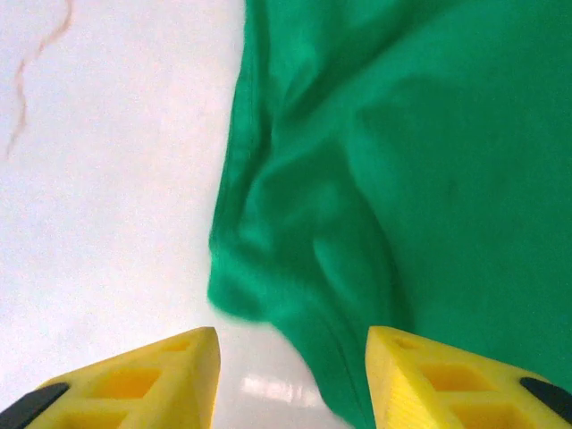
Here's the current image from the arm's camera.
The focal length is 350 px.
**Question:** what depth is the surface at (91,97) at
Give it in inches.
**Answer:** about 5.2 inches

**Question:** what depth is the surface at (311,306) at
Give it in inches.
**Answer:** about 5.5 inches

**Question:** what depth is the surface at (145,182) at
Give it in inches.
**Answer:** about 5.4 inches

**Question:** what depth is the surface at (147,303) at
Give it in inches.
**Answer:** about 5.7 inches

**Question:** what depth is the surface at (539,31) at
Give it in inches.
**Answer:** about 5.1 inches

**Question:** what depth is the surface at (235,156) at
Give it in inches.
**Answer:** about 5.3 inches

